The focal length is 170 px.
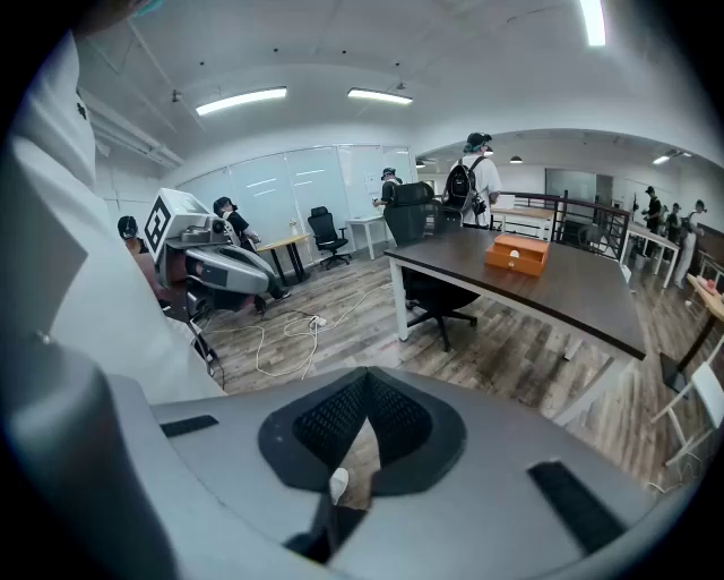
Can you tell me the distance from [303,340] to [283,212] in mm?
2720

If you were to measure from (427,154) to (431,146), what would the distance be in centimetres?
40.6

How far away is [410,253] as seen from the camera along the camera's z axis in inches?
37.58

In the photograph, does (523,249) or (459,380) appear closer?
(523,249)

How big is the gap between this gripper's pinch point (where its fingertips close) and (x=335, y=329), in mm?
1634

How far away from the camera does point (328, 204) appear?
3482mm

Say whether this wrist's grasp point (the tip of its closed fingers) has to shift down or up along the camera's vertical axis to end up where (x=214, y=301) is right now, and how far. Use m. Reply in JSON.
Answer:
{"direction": "up", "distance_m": 0.033}

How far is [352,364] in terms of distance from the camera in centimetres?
126.0

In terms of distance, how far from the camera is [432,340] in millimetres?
1327

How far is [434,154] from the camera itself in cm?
397.5

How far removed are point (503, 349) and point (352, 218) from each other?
369.8cm

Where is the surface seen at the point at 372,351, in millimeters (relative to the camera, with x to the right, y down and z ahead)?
(64, 544, 1343)

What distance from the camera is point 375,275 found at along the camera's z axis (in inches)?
105.03

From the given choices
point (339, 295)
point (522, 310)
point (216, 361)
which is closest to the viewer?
point (522, 310)

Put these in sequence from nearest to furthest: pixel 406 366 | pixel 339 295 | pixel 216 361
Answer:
pixel 406 366, pixel 216 361, pixel 339 295

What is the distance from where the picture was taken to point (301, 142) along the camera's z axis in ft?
9.196

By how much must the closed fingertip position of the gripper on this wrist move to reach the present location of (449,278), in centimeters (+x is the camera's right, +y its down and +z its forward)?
(37.7, -8.4, 59.5)

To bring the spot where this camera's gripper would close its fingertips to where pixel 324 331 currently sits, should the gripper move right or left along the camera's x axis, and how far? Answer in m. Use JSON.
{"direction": "left", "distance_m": 0.403}

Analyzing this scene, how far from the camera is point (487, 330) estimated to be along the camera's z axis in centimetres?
126.8

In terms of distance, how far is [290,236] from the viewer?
3275mm

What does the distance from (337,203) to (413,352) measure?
3.432m

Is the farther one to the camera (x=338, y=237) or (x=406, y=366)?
(x=338, y=237)

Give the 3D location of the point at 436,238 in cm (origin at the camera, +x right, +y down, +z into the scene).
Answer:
(49.8, -32.8, 112.5)

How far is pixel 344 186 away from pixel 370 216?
37.77 inches

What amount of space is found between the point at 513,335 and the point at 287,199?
13.159 feet

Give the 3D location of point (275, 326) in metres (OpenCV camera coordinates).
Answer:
(-1.045, 0.485, 1.833)

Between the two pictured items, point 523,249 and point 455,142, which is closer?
point 523,249
